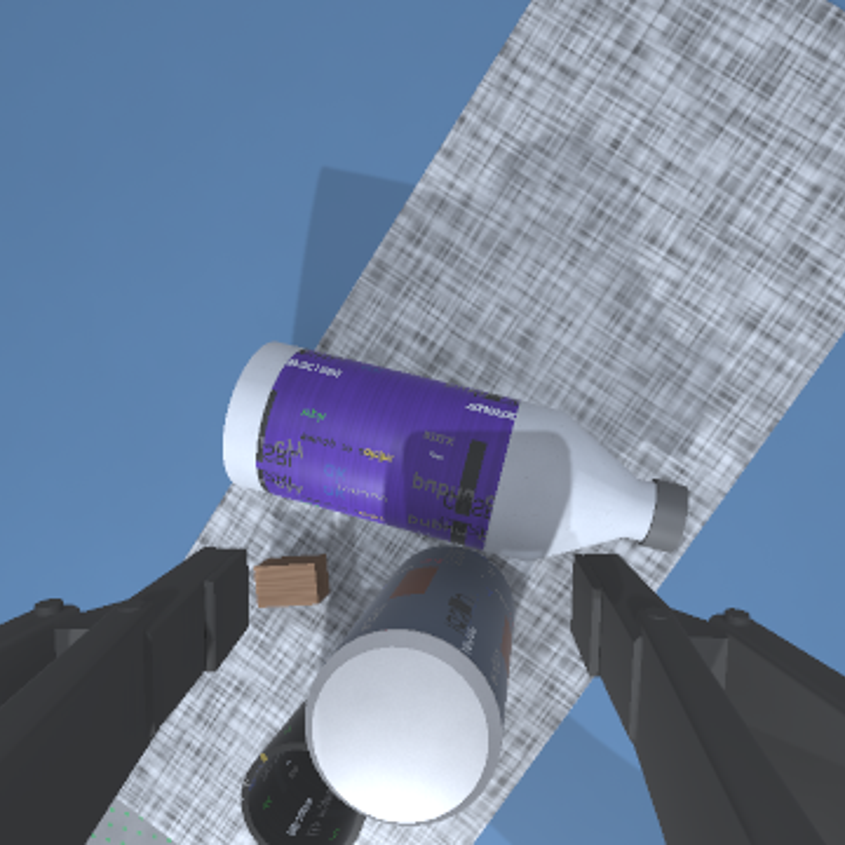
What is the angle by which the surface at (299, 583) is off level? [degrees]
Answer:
0
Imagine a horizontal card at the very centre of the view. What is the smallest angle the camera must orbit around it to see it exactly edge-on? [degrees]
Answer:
79
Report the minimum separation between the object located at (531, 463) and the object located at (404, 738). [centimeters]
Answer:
1.0
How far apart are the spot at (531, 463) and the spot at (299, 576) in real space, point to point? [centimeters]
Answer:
13.9
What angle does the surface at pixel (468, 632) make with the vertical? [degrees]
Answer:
0
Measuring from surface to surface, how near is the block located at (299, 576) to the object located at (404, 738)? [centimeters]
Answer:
3.0
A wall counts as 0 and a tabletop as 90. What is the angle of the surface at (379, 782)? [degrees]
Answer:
90
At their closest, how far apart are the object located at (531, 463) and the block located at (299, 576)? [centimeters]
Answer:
3.5
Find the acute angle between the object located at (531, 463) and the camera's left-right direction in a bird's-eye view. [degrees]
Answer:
13
